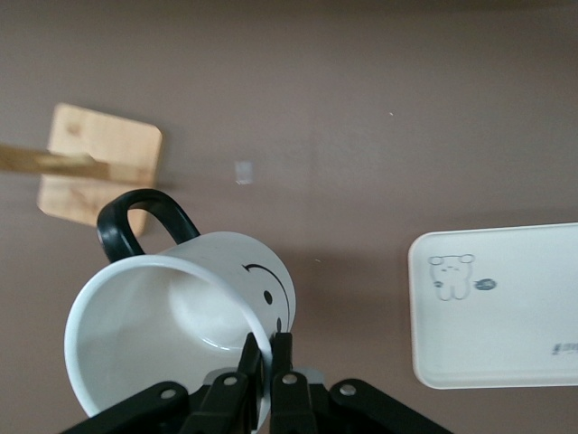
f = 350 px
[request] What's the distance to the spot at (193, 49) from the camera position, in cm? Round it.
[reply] 49
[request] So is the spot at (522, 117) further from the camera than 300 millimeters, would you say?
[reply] yes
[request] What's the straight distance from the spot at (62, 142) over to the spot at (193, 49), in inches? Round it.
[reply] 9
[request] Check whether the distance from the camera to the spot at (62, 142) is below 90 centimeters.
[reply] yes
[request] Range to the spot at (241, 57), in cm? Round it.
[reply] 48
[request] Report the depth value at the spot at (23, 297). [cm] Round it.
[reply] 53
